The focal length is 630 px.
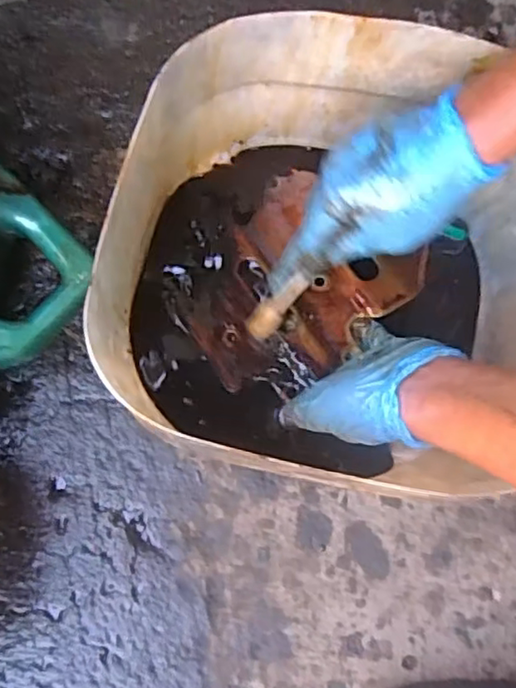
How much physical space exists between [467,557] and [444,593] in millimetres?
33

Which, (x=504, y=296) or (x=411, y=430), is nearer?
(x=411, y=430)

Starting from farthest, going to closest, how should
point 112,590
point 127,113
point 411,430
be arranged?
point 127,113, point 112,590, point 411,430

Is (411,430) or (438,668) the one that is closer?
(411,430)

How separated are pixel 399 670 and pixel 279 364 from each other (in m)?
0.250

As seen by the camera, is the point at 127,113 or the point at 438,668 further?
the point at 127,113

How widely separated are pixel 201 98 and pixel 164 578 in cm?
36.5

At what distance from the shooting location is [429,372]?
1.286ft

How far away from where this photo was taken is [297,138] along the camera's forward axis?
538 mm

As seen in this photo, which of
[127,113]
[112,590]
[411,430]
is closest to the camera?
[411,430]

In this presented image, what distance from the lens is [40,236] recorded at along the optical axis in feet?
1.458

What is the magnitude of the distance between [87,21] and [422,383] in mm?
449

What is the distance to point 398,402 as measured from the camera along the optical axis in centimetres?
38.5

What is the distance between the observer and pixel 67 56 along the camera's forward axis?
0.564 meters

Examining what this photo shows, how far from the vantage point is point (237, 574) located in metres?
0.496

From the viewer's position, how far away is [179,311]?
0.508 m

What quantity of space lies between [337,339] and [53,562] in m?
0.284

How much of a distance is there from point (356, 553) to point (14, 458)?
11.19 inches

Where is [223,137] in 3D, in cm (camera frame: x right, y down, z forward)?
(-3.1, -16.7, 51.3)

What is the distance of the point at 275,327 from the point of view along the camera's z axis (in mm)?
492

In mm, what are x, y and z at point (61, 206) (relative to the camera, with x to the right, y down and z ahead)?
(-173, -120, 531)

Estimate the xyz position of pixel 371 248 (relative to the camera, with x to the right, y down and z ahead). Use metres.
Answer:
(0.076, -0.066, 0.454)

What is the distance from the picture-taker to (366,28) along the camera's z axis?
0.412m
